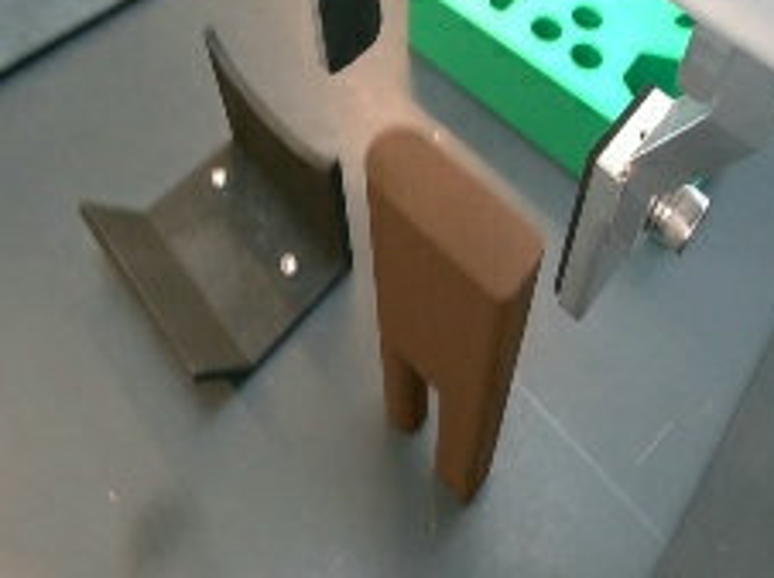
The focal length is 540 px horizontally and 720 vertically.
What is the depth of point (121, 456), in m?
0.281
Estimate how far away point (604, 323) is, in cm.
32.2
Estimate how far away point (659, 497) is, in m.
0.277
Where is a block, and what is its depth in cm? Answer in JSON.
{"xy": [453, 265], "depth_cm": 15.9}
